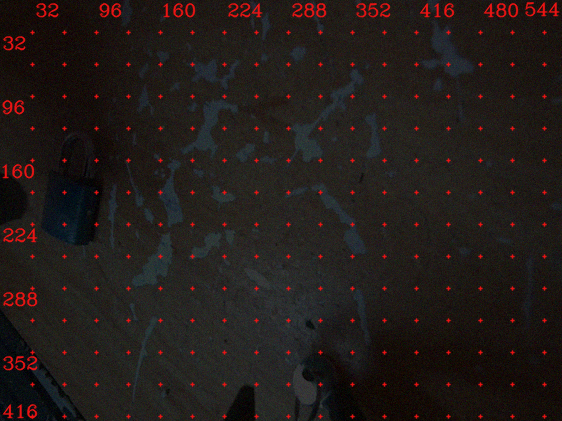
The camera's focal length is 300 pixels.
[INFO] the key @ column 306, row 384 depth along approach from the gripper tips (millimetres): 14
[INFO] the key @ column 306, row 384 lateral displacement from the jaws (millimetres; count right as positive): 6
